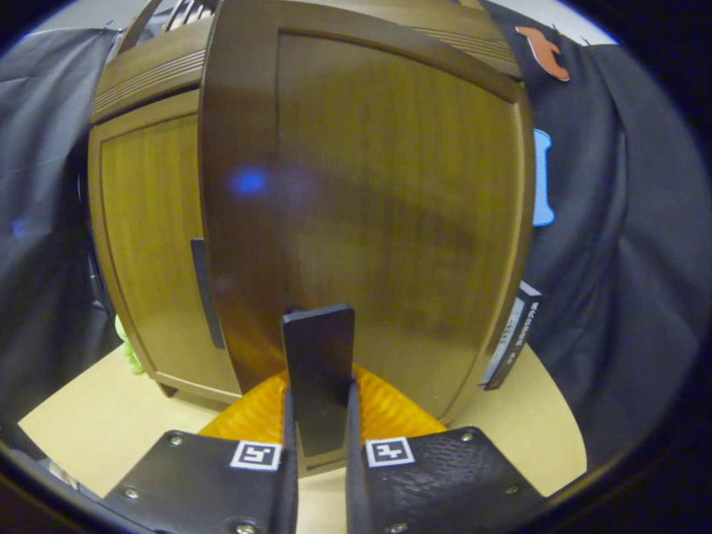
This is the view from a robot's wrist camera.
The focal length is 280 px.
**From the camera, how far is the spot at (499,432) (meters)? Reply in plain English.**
Along the camera's viewing axis, the spot at (499,432) is 0.31 m out.

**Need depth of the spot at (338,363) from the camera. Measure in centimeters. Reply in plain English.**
In this image, the depth of the spot at (338,363) is roughly 11 cm.

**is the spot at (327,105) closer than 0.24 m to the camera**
Yes.

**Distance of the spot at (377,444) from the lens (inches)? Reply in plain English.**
In this image, the depth of the spot at (377,444) is roughly 3 in.

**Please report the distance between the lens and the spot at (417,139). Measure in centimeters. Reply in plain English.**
The distance from the camera to the spot at (417,139) is 13 cm.

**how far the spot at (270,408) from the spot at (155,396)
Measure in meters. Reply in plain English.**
In the real scene, the spot at (270,408) and the spot at (155,396) are separated by 0.43 m, point to point.

